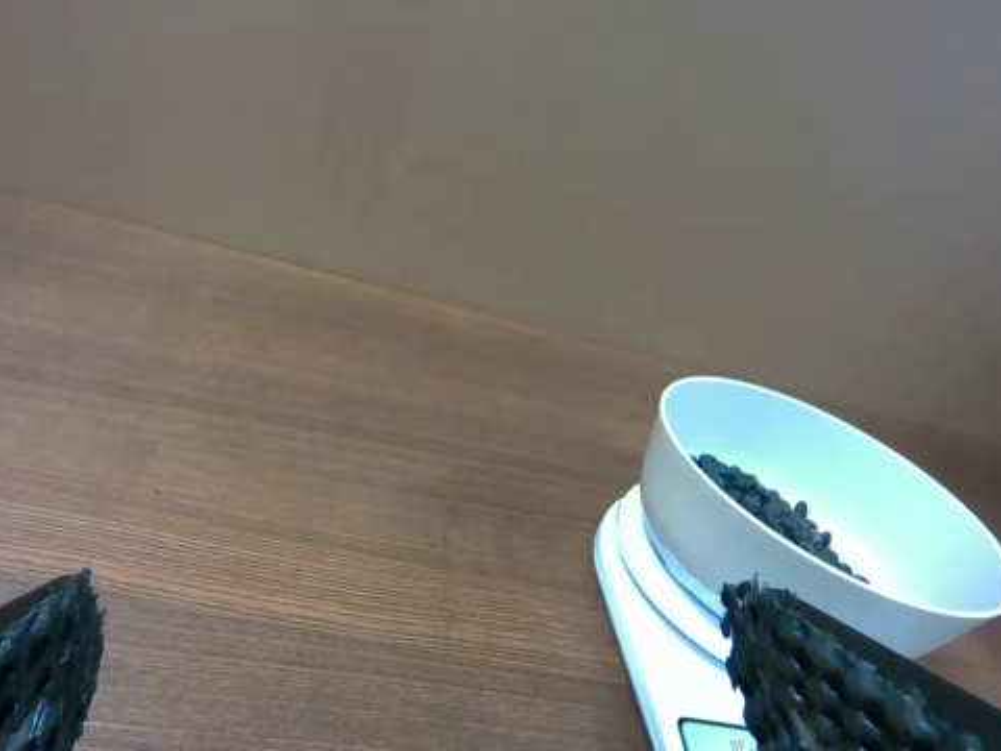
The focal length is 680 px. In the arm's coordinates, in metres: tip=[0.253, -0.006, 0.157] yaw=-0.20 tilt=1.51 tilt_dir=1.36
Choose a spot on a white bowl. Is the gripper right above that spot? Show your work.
White bowl: pixel (914, 541)
Spot straight below the gripper: below the picture
Error right in the picture: about 0.291 m
Error up in the picture: about 0.199 m
Picture right, in the arm's axes = (cos(yaw), sin(yaw)) = (cos(-0.20), sin(-0.20)) = (0.980, -0.199)
Picture up, in the arm's axes = (-sin(yaw), cos(yaw)) = (0.199, 0.980)
Move = error right * picture right + error up * picture up = 0.291 * (0.980, -0.199) + 0.199 * (0.199, 0.980) = (0.325, 0.137) m
Target = tip + move = (0.253, -0.006) + (0.325, 0.137) = (0.578, 0.131) m
Distance to move = sqrt(0.325^2 + 0.137^2) = 0.353 m
Lined up (within 0.02 m)? 0.353 >= 0.02, so no
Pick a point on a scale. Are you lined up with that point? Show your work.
Scale: pixel (664, 608)
Spot straight below the gripper: below the picture
Error right in the picture: about 0.153 m
Error up in the picture: about 0.157 m
Picture right, in the arm's axes = (cos(yaw), sin(yaw)) = (cos(-0.20), sin(-0.20)) = (0.980, -0.199)
Picture up, in the arm's axes = (-sin(yaw), cos(yaw)) = (0.199, 0.980)
Move = error right * picture right + error up * picture up = 0.153 * (0.980, -0.199) + 0.157 * (0.199, 0.980) = (0.181, 0.123) m
Target = tip + move = (0.253, -0.006) + (0.181, 0.123) = (0.434, 0.117) m
Distance to move = sqrt(0.181^2 + 0.123^2) = 0.219 m
Lined up (within 0.02 m)? 0.219 >= 0.02, so no
